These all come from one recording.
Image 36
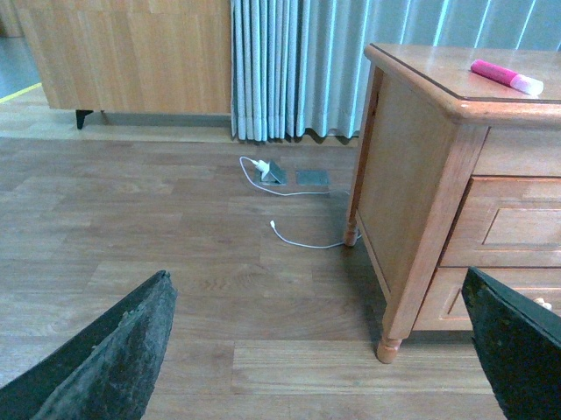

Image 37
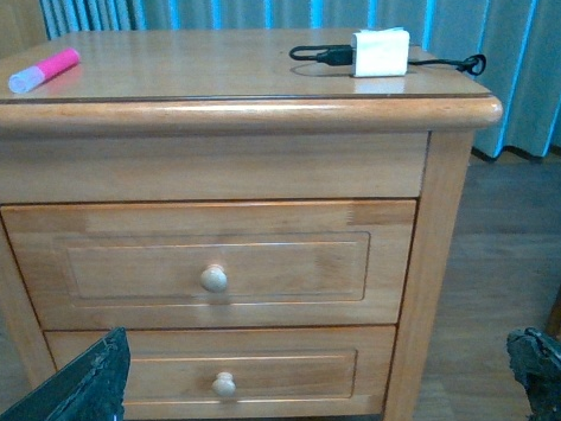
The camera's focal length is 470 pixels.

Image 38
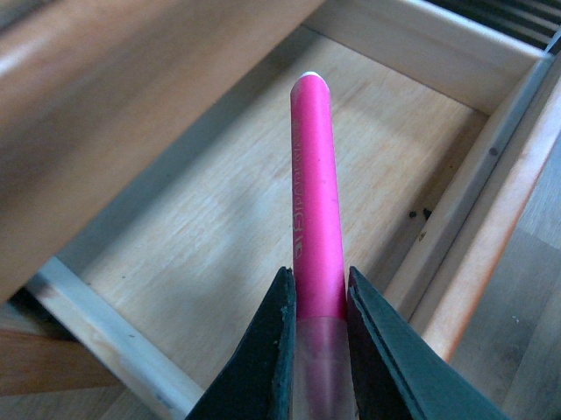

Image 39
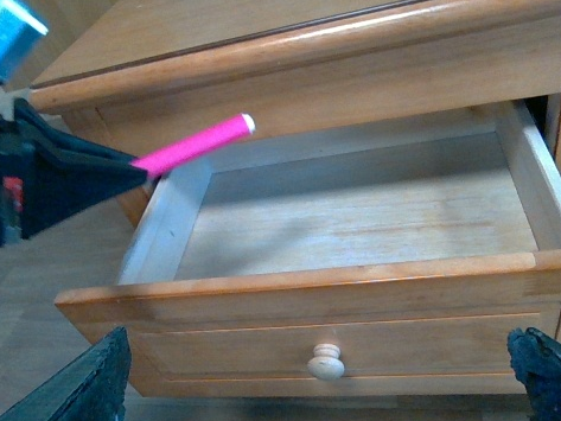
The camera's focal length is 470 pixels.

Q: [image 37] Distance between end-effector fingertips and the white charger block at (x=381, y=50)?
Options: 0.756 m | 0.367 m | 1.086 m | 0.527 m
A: 0.367 m
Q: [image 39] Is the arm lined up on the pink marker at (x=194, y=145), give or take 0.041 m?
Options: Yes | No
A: No
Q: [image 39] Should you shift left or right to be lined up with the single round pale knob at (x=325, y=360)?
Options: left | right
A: right
